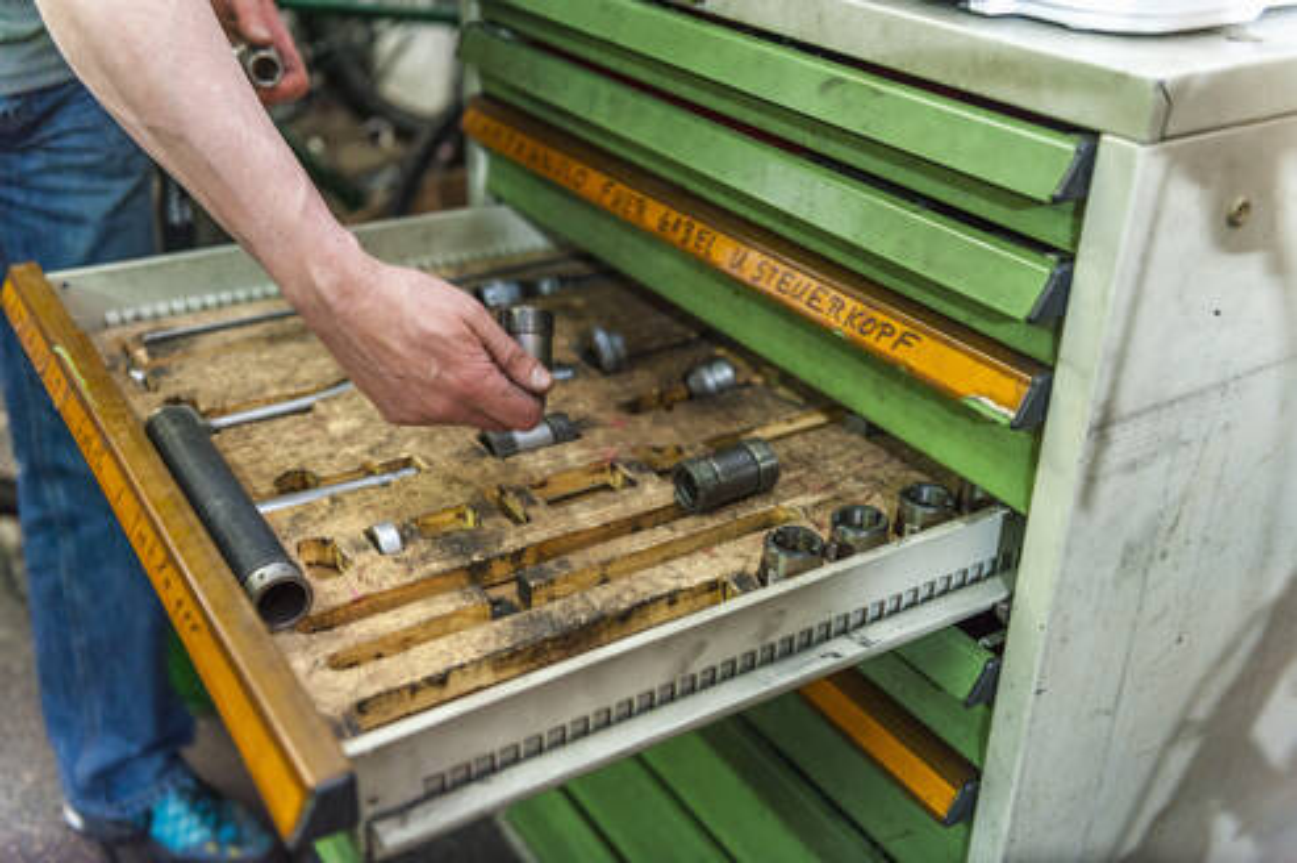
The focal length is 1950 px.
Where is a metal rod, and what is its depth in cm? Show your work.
Position in the image: (335, 490)
Edges: (259, 509), (416, 469)
Apparent size = sqrt((416 - 259)^2 + (509 - 469)^2) = 162 px
Real size ≈ 11.0 cm
Distance = focal length * real size / apparent size = 1950 * 11.0 / 162 = 132.4 cm
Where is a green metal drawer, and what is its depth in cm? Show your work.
Position in the image: (780, 185)
Edges: (464, 48), (1058, 301)
Apparent size = sqrt((1058 - 464)^2 + (301 - 48)^2) = 646 px
Real size ≈ 43.8 cm
Distance = focal length * real size / apparent size = 1950 * 43.8 / 646 = 132.2 cm
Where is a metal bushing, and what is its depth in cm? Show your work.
Position in the image: (724, 474)
Edges: (677, 493), (777, 459)
Apparent size = sqrt((777 - 677)^2 + (493 - 459)^2) = 106 px
Real size ≈ 7.0 cm
Distance = focal length * real size / apparent size = 1950 * 7.0 / 106 = 128.8 cm
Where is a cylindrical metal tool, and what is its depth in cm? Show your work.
Position in the image: (230, 517)
Edges: (161, 409), (295, 619)
Apparent size = sqrt((295 - 161)^2 + (619 - 409)^2) = 249 px
Real size ≈ 15.5 cm
Distance = focal length * real size / apparent size = 1950 * 15.5 / 249 = 121.4 cm
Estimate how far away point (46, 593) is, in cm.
172.4
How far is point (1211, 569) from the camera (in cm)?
131.6
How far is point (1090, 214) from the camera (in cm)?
112.6
